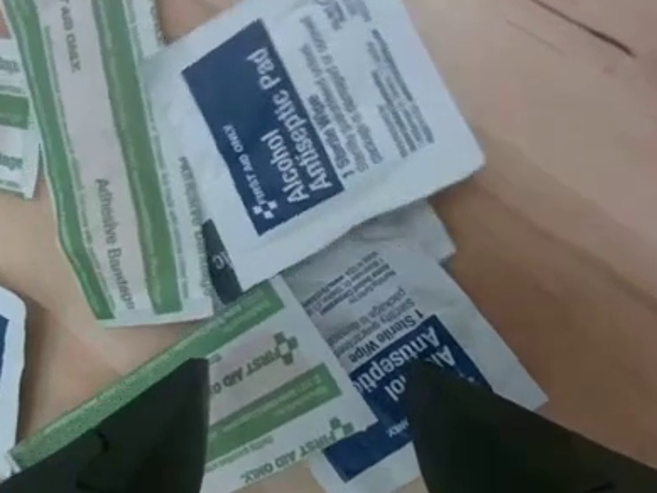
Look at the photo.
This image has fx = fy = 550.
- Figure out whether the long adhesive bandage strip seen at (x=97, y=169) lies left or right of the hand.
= left
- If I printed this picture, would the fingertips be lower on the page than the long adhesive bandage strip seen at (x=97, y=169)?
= yes
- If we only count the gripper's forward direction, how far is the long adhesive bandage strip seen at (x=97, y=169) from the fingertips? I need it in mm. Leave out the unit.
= 27
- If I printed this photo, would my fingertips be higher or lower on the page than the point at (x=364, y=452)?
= higher
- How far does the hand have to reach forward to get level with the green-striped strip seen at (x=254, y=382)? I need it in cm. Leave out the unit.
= 0.7
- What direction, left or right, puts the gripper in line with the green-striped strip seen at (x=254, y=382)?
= left
